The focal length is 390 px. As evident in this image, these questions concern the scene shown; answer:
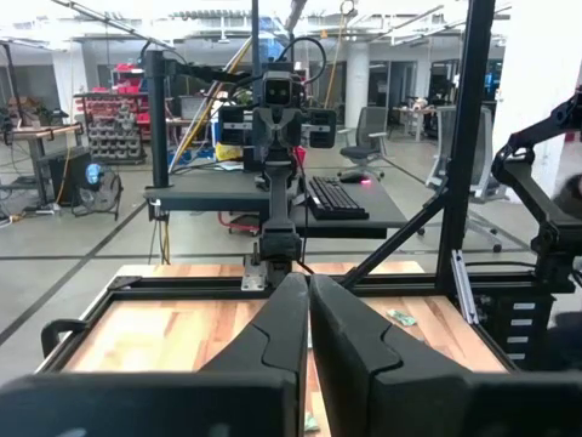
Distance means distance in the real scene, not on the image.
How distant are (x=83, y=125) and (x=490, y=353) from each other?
4539mm

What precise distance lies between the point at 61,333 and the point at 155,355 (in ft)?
0.583

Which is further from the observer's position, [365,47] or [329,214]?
[365,47]

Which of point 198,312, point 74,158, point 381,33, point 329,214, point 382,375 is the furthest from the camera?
point 381,33

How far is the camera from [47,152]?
3.931 m

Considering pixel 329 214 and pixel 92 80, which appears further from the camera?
pixel 92 80

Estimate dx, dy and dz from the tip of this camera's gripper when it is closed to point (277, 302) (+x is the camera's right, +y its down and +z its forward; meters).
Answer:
(-0.008, -0.002, -0.025)

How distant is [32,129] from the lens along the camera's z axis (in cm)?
370.5

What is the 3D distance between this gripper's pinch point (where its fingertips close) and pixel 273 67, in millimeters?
535

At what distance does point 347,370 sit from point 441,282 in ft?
2.368

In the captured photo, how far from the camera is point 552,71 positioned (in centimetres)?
318.4

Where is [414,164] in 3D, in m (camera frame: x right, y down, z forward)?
(1.284, -0.565, 4.187)

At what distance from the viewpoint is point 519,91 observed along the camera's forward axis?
3.405 m

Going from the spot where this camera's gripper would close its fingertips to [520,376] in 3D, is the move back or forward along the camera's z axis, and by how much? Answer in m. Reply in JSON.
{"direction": "back", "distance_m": 0.073}

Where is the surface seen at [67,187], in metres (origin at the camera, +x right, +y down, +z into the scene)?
(-2.206, -0.305, 3.751)

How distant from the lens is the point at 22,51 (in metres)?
3.860

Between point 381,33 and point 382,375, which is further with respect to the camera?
point 381,33

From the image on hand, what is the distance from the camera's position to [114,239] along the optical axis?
293.9 centimetres

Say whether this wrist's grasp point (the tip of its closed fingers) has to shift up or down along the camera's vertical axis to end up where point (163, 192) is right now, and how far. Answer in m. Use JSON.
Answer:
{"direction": "up", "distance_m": 0.091}

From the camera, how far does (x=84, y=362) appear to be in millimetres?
554

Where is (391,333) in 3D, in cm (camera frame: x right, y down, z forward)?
(1.8, 2.1, 7.1)

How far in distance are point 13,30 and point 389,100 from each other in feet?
12.694

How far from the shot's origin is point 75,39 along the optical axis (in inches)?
153.59

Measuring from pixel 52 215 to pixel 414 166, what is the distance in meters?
3.512

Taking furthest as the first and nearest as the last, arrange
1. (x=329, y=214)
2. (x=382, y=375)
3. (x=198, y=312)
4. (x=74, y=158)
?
(x=74, y=158) > (x=329, y=214) > (x=198, y=312) > (x=382, y=375)

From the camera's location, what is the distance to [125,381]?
34 millimetres

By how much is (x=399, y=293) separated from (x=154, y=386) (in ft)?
2.416
